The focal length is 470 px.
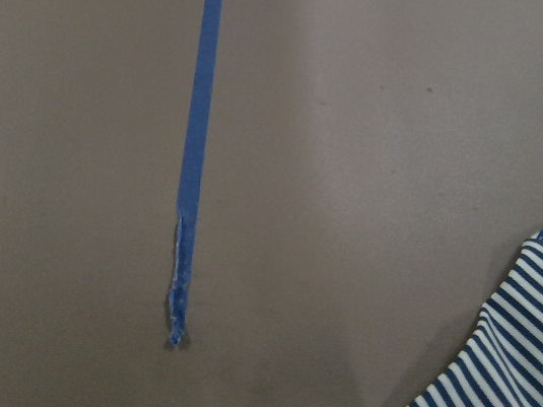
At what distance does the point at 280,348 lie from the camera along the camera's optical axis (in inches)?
7.60

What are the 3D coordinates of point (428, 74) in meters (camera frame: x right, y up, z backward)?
(0.087, 0.071, -0.260)

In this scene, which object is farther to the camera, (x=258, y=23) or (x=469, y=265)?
(x=258, y=23)

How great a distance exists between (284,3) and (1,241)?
195 millimetres

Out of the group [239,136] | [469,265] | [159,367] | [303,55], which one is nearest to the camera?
[159,367]

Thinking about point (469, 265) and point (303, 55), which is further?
point (303, 55)

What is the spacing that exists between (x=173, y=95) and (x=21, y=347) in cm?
13.4

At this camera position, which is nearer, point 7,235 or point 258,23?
point 7,235

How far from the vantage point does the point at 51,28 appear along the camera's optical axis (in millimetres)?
256

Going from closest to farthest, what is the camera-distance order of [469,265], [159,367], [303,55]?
[159,367]
[469,265]
[303,55]

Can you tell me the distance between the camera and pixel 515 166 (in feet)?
0.782

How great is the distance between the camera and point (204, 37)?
26.0cm

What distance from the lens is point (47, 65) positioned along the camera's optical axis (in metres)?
0.245

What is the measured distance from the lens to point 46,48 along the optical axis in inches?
9.85

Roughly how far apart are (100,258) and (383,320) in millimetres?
124

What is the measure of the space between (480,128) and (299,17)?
0.118 metres

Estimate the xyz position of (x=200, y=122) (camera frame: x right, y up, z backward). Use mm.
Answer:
(-36, 41, -236)

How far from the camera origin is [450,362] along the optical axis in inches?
7.71

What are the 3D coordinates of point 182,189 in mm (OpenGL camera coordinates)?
(-42, 7, -220)

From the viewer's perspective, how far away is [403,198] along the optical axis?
226mm

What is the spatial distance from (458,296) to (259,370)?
0.305 feet

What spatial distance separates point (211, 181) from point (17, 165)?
90mm

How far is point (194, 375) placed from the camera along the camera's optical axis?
0.187 metres
